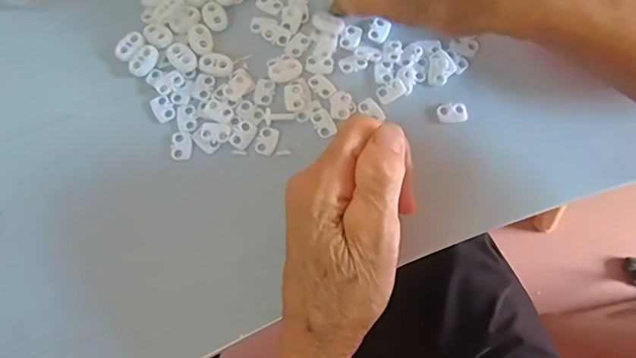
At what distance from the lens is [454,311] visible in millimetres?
423

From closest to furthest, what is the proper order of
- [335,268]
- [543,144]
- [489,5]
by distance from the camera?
[335,268]
[489,5]
[543,144]

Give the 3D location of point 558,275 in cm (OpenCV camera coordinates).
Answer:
(48.9, 19.7, 98.9)

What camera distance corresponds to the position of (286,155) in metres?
0.299

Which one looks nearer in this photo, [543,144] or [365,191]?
[365,191]

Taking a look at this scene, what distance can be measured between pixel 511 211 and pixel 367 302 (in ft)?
0.433

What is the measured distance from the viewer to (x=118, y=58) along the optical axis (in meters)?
0.316

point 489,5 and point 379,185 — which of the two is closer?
point 379,185

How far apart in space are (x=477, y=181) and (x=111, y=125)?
23.5 cm

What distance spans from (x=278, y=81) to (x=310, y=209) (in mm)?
119

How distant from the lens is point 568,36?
23.3 cm

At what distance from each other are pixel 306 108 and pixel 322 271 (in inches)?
4.88

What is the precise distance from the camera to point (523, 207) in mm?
301

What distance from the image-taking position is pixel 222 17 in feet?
1.064

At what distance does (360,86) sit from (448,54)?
62 millimetres

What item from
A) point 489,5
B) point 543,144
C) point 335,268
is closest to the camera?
point 335,268

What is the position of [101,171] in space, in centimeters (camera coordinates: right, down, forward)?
(-13.2, -0.5, 29.7)

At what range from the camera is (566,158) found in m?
0.302

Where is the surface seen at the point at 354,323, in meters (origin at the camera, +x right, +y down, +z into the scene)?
(0.016, 0.066, 0.221)

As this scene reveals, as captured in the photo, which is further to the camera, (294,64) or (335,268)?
(294,64)

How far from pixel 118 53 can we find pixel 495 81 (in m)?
0.245

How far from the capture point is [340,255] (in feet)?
0.714

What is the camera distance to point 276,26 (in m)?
0.324
